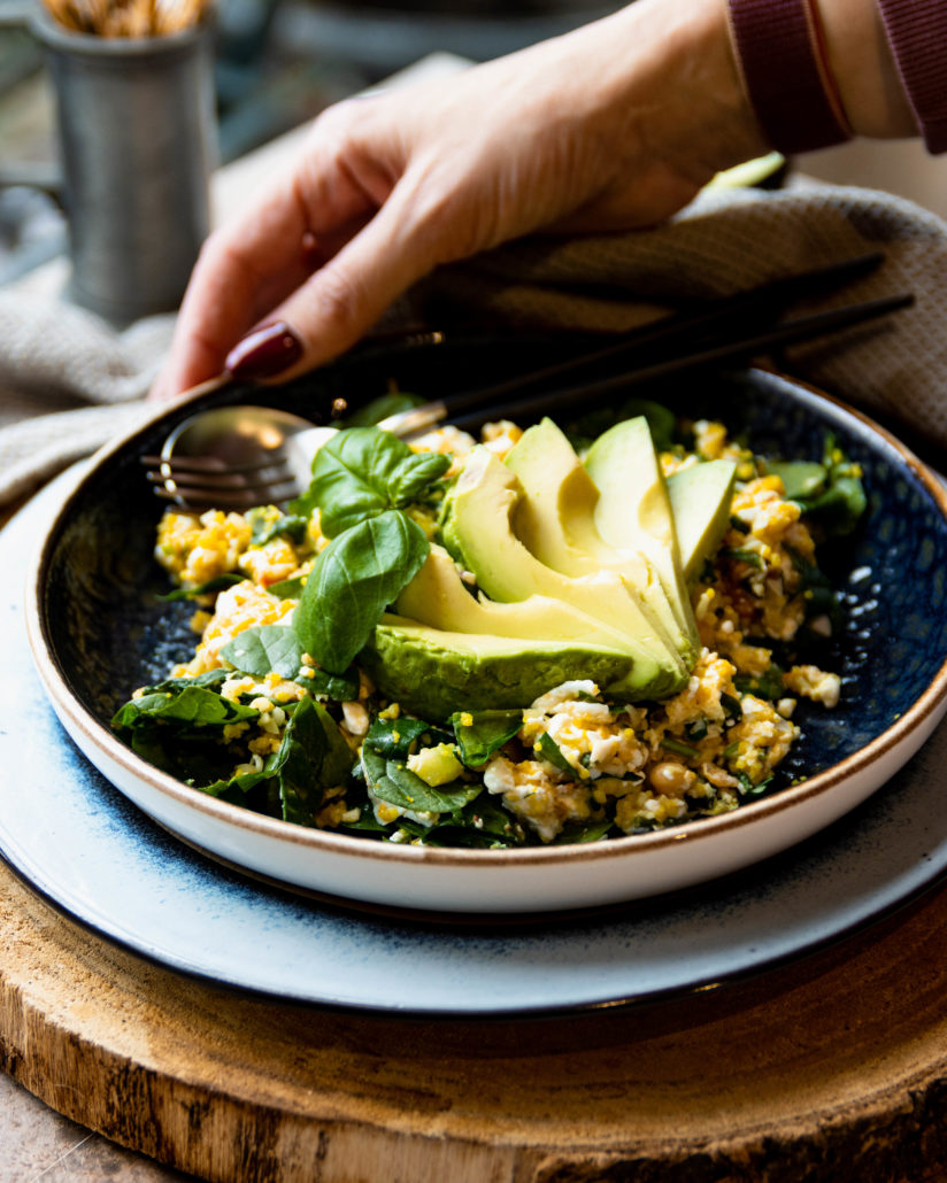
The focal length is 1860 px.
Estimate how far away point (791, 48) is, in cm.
57.0
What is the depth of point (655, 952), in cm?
42.1
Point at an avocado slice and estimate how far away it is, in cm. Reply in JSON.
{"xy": [480, 667], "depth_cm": 45.6}
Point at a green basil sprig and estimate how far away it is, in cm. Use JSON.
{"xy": [356, 586], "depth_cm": 46.5}
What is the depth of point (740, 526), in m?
0.522
